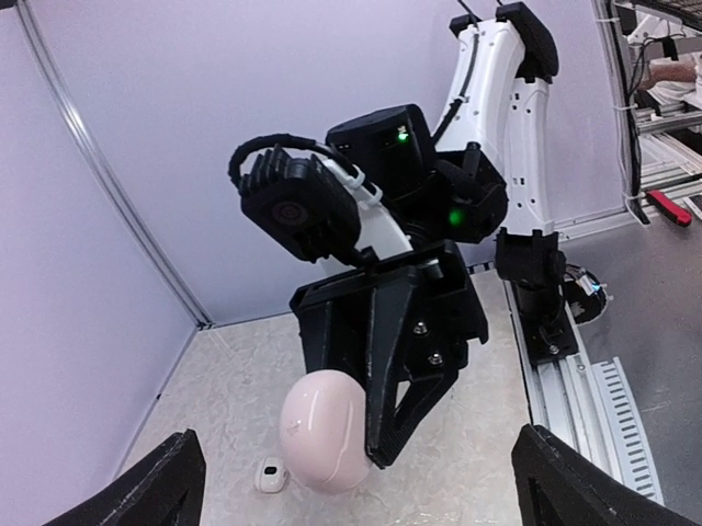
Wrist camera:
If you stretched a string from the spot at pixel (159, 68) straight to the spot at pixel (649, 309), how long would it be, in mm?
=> 914 mm
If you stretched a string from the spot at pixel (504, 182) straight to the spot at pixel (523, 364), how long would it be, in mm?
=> 285 mm
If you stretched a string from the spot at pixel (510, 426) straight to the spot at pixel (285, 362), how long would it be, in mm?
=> 408 mm
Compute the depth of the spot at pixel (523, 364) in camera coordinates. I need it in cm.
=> 47.3 cm
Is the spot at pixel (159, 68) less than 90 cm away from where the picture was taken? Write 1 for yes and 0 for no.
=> 1
